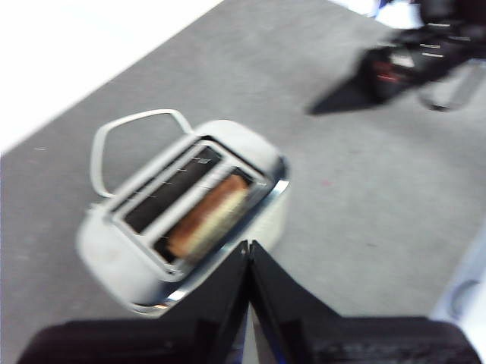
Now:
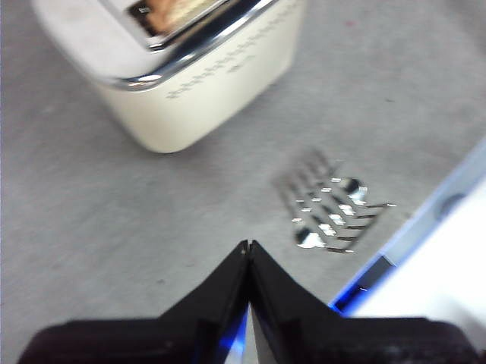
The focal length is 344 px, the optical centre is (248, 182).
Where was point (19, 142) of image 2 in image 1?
hidden
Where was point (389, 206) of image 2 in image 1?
hidden
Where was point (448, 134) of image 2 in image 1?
[432, 270]
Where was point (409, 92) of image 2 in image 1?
[388, 236]
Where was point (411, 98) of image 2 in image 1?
[391, 240]
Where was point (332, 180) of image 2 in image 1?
hidden
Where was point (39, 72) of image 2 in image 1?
[72, 268]
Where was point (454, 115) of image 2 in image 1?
[432, 251]
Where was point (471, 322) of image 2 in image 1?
out of view
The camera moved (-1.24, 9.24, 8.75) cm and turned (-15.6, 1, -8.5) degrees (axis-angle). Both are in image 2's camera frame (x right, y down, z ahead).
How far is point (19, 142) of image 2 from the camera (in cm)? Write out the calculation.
Match in image 1: hidden, so can't triangulate
Depth by eye ≈ 44.7 cm
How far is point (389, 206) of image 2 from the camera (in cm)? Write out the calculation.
Match in image 1: hidden, so can't triangulate
Depth by eye ≈ 44.8 cm
